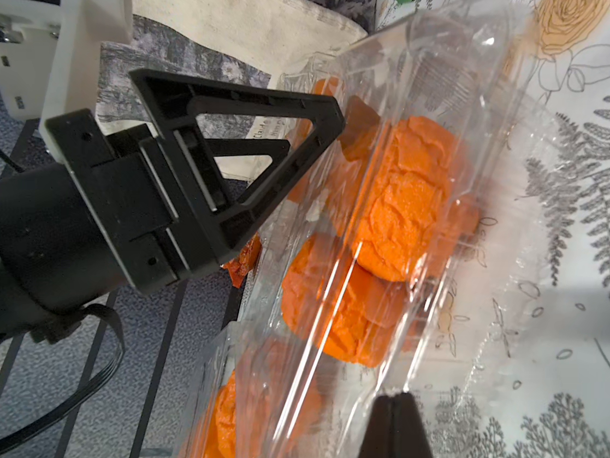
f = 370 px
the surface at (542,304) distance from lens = 0.114 metres
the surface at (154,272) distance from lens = 0.146 metres
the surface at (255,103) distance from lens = 0.151 metres
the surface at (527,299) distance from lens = 0.121 metres
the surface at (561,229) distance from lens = 0.112 metres
